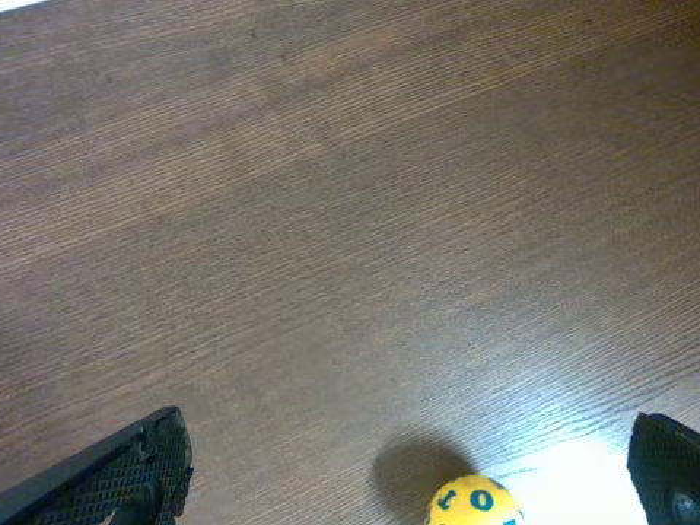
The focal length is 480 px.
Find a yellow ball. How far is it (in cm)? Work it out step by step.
Location: (473, 502)
Opposite edges: (433, 500), (514, 500)
Size in the image = 514 - 433 = 81 px
Physical size ≈ 5.2 cm
Depth = focal length · physical size / size in the image = 480 · 5.2 / 81 = 30.8 cm
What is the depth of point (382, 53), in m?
0.34
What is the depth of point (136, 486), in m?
0.08
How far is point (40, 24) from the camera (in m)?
0.30
